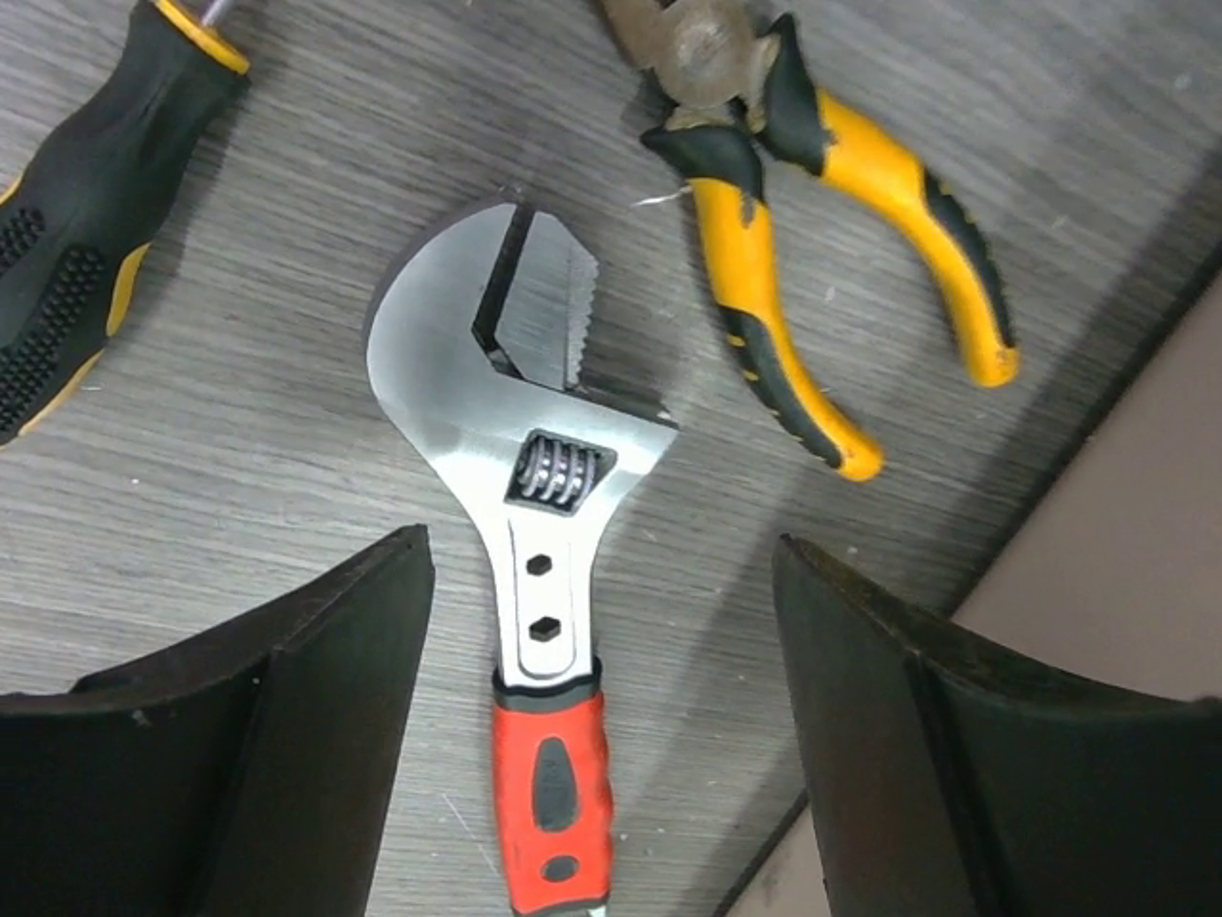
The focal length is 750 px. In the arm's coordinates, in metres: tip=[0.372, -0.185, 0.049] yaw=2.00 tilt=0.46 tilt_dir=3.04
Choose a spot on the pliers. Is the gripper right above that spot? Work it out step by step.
Pliers: pixel (739, 86)
Spot straight below the gripper: (578, 493)
Error right in the image: about 0.030 m
Error up in the image: about 0.082 m
Image right, in the arm's axes = (cos(yaw), sin(yaw)) = (cos(2.00), sin(2.00)) = (-0.416, 0.909)
Image up, in the arm's axes = (-sin(yaw), cos(yaw)) = (-0.909, -0.416)
Move = error right * image right + error up * image up = 0.030 * (-0.416, 0.909) + 0.082 * (-0.909, -0.416) = (-0.087, -0.007) m
Goal = tip + move = (0.372, -0.185) + (-0.087, -0.007) = (0.285, -0.192) m
Distance to move = sqrt((-0.087)^2 + (-0.007)^2) = 0.087 m
Lined up (within 0.02 m)? 0.087 >= 0.02, so no
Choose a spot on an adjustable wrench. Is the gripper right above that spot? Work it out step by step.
Adjustable wrench: pixel (478, 325)
Spot straight below the gripper: (578, 493)
Error right in the image: about -0.020 m
Error up in the image: about 0.040 m
Image right, in the arm's axes = (cos(yaw), sin(yaw)) = (cos(2.00), sin(2.00)) = (-0.416, 0.909)
Image up, in the arm's axes = (-sin(yaw), cos(yaw)) = (-0.909, -0.416)
Move = error right * image right + error up * image up = -0.020 * (-0.416, 0.909) + 0.040 * (-0.909, -0.416) = (-0.028, -0.035) m
Goal = tip + move = (0.372, -0.185) + (-0.028, -0.035) = (0.344, -0.220) m
Distance to move = sqrt((-0.028)^2 + (-0.035)^2) = 0.045 m
Lined up (within 0.02 m)? 0.045 >= 0.02, so no
